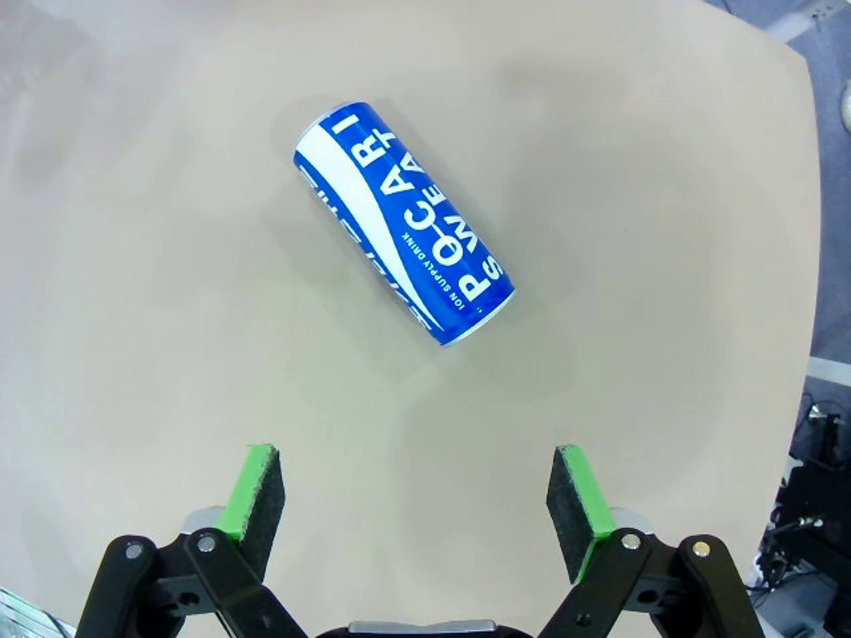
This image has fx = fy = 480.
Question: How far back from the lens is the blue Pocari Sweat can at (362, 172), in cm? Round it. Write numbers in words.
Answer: twenty-two centimetres

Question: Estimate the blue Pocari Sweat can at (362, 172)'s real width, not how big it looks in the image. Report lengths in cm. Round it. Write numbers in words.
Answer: five centimetres

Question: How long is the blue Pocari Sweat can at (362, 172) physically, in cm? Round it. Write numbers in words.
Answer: thirteen centimetres

